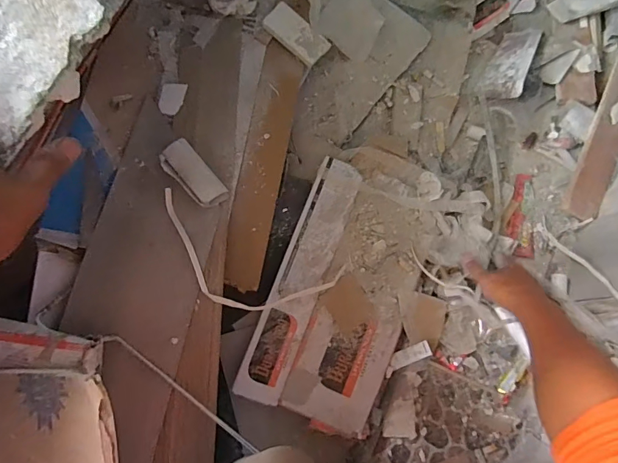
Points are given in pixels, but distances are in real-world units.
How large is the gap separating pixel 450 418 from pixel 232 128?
23.23 inches

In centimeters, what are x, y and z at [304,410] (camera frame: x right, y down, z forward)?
(-0.7, 27.9, 61.8)

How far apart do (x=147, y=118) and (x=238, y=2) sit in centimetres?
24.2

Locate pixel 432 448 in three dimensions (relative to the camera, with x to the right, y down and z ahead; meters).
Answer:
(0.200, 0.353, 0.645)

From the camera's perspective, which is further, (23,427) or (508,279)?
(508,279)

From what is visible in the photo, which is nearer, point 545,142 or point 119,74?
point 119,74

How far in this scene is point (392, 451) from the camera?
0.643 meters

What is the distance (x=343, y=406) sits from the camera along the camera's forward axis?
2.059ft

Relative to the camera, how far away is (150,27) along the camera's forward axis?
2.008 feet

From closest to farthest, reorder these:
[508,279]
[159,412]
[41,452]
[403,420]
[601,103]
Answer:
[41,452] < [159,412] < [508,279] < [403,420] < [601,103]

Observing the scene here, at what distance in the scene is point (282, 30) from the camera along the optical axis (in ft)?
2.161

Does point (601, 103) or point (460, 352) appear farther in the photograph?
point (601, 103)

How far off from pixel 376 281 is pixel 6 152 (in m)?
0.521

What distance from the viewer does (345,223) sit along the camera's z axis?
665mm

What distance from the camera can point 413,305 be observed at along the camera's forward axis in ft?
2.179

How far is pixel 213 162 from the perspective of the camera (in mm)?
590

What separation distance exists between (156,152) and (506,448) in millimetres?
718

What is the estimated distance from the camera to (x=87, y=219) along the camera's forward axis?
21.03 inches

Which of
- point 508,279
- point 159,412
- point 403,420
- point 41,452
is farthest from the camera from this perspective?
point 403,420

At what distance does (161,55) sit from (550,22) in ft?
2.515

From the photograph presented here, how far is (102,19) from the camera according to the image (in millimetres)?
312

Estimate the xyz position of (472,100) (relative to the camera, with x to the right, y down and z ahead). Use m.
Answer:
(0.321, -0.257, 0.781)

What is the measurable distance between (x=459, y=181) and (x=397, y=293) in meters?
0.244
